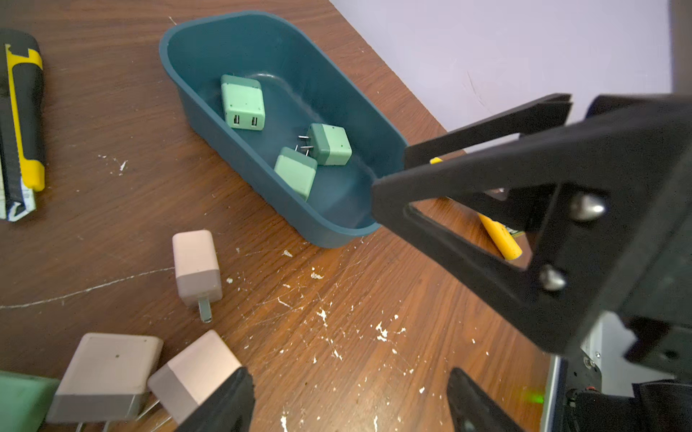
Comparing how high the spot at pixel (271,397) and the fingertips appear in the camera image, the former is lower.
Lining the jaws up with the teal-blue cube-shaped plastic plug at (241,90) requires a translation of 113mm left and 100mm up.
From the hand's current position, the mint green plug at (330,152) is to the left.
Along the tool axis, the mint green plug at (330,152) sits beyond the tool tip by 232mm.
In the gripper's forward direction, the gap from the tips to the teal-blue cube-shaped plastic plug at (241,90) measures 236mm.
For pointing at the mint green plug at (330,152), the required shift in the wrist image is up.
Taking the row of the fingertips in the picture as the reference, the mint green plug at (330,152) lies above it.
